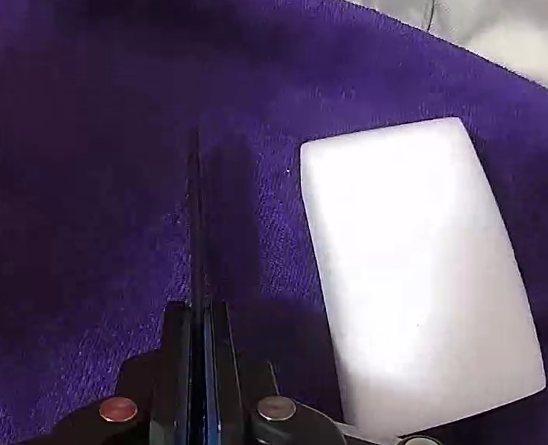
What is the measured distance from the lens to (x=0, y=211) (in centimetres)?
14.6

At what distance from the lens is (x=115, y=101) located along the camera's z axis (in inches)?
6.46

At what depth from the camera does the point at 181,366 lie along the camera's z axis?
0.300ft

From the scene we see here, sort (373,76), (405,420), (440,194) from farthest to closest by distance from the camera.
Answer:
(373,76), (440,194), (405,420)

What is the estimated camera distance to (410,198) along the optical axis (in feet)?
0.390

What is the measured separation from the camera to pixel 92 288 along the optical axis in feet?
0.456

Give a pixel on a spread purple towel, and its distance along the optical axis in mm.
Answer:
[94, 74], 168 mm

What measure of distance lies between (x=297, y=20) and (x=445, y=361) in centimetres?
11.4

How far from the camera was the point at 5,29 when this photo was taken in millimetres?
179

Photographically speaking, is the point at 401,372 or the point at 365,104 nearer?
the point at 401,372

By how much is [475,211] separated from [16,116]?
0.165m

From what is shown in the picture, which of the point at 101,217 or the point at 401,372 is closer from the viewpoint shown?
the point at 401,372

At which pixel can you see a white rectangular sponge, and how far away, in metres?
(414, 272), 0.111 metres

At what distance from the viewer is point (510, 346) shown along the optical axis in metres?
0.101

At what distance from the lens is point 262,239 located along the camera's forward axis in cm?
14.7

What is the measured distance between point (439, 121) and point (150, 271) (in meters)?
0.098

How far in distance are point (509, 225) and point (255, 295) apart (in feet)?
0.266

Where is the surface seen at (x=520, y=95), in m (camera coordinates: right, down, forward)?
(0.082, -0.039, 0.135)

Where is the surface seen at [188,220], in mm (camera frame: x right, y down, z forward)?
(-27, 0, 148)
